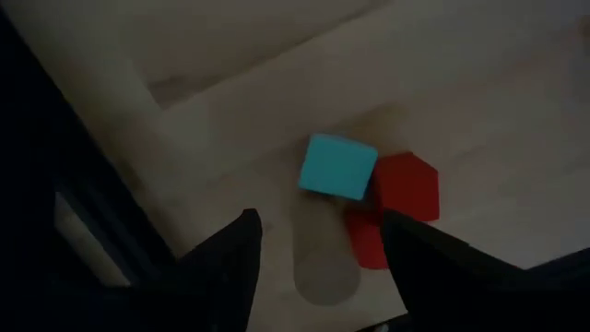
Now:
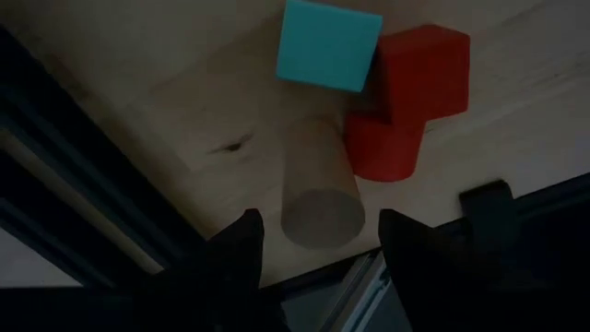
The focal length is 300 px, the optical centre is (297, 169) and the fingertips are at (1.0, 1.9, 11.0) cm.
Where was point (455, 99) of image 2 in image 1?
[431, 209]
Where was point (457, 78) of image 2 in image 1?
[431, 197]
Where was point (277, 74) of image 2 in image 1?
[300, 185]
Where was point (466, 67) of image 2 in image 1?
[437, 190]
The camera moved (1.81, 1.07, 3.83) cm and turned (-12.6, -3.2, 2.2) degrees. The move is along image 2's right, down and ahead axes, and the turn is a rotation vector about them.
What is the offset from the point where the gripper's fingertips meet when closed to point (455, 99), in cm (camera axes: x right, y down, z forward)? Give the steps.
Match in image 1: (431, 209)
Lens distortion: small
Corrected for the turn = (431, 209) rotated by (12.6, 3.2, -2.2) degrees = (451, 137)
Disparity in y = 137 - 99 = 38 px
Pixels from centre = 137 - 169 = -32 px
Depth = (focal length × move down - pixels from centre × move ahead) / disparity = (300 × 1.07 - (-32) × 3.83) / 38 = (321 - (-122.56)) / 38 = 443.56 / 38 = 11.7 cm
Right of the camera = (x - centre x) × depth / focal length = (455 - 297) × 11.7 / 300 = 6.2 cm
Down from the camera = (y - centre y) × depth / focal length = (99 - 169) × 11.7 / 300 = -2.7 cm
Offset = (right, down, depth) - fingertips = (6.2, -2.7, 11.7) - (1.0, 1.9, 11.0) = (5.2, -4.6, 0.7) cm
Would the fingertips close on that exact spot? no
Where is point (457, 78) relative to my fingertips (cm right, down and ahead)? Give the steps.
Match in image 1: (431, 197)
Lens distortion: small
Corrected for the turn = (431, 197) rotated by (12.6, 3.2, -2.2) degrees = (452, 125)
Disparity in y = 125 - 78 = 47 px
Pixels from centre = 125 - 169 = -44 px
Depth = (focal length × move down - pixels from centre × move ahead) / disparity = (300 × 1.07 - (-44) × 3.83) / 47 = (321 - (-168.52)) / 47 = 489.52 / 47 = 10.4 cm
Right of the camera = (x - centre x) × depth / focal length = (457 - 297) × 10.4 / 300 = 5.5 cm
Down from the camera = (y - centre y) × depth / focal length = (78 - 169) × 10.4 / 300 = -3.2 cm
Offset = (right, down, depth) - fingertips = (5.5, -3.2, 10.4) - (1.0, 1.9, 11.0) = (4.5, -5.1, -0.6) cm
Would the fingertips close on that exact spot? no
